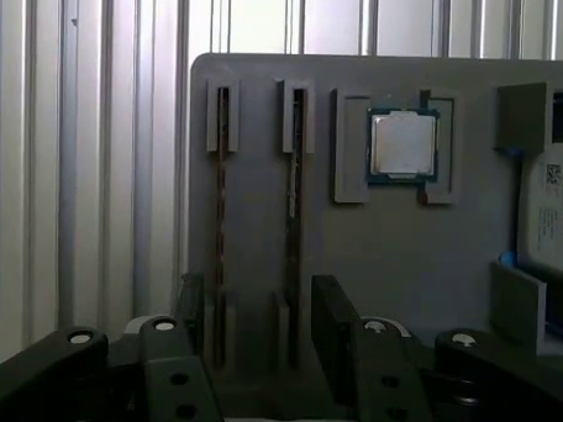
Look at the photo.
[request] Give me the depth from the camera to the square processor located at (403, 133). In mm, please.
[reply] Roughly 242mm.
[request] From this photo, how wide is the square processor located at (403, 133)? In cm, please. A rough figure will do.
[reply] Close to 3cm.
